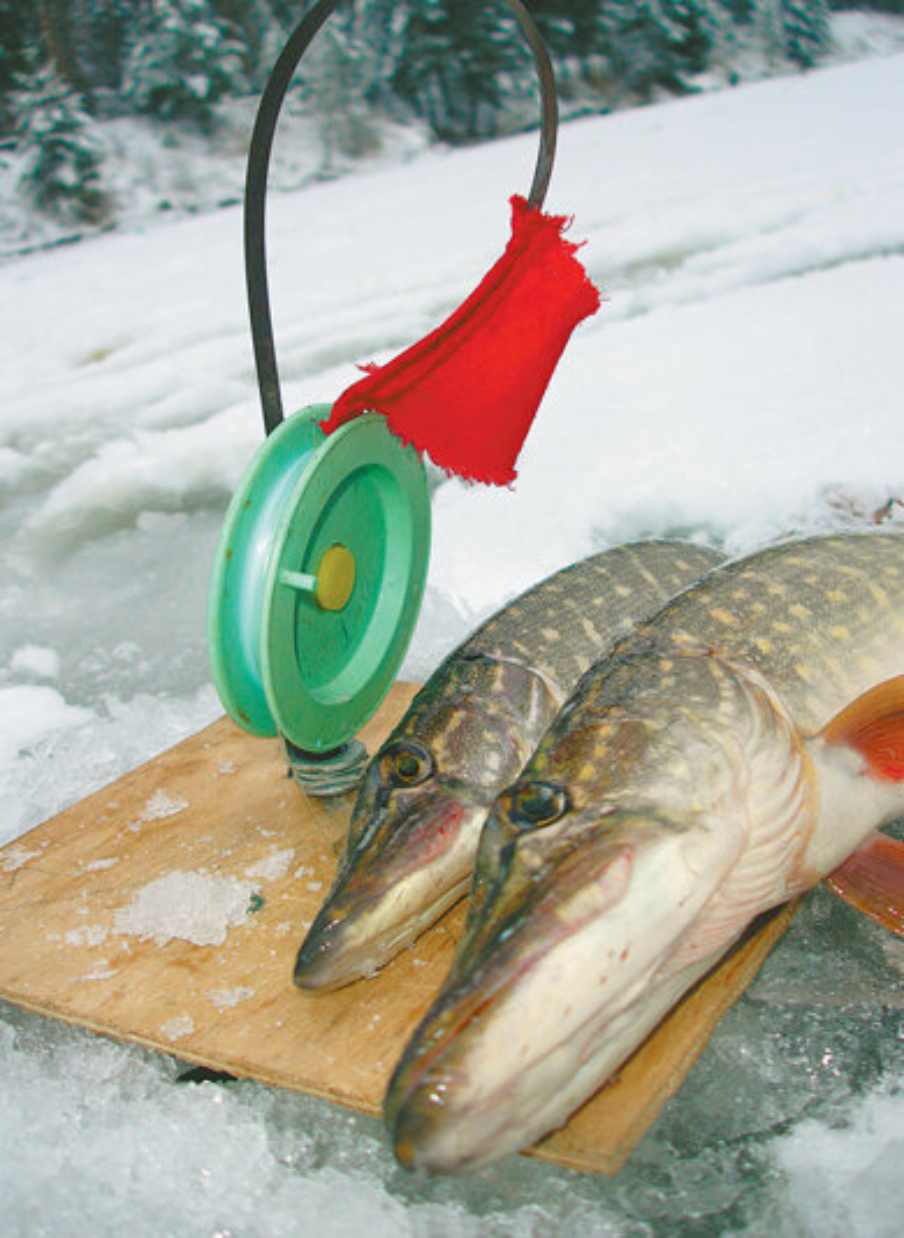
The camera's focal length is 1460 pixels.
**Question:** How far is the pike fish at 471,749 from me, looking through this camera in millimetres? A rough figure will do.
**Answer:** 383 millimeters.

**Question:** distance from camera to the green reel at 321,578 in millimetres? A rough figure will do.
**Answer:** 389 millimeters.

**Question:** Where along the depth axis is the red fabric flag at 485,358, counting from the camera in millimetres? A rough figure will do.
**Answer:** 402 millimeters.

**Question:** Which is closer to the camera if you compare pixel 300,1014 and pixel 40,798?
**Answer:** Pixel 300,1014.

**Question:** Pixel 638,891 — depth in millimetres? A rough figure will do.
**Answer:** 306 millimeters.

